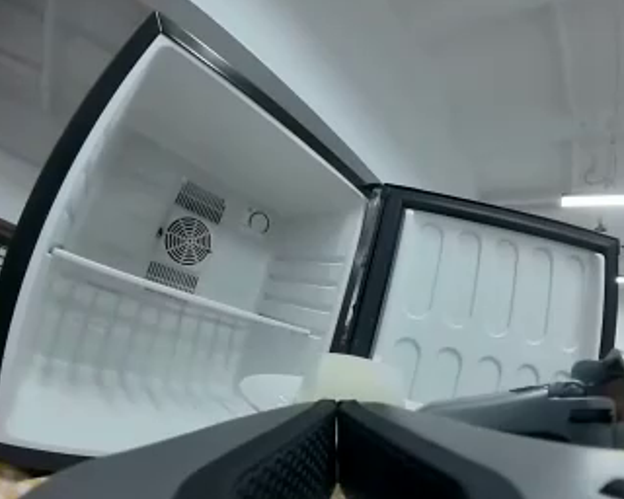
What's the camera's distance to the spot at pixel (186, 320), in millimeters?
485
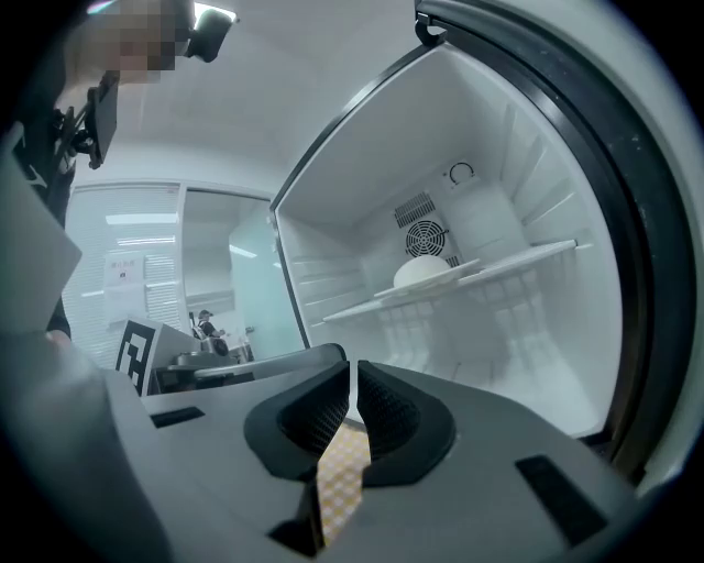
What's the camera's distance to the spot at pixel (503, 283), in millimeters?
238
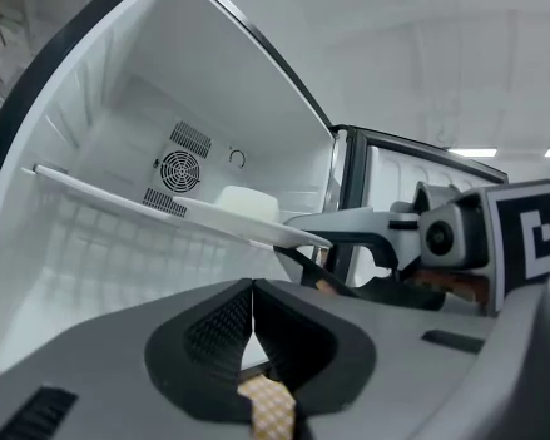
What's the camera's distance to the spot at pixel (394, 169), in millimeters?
321
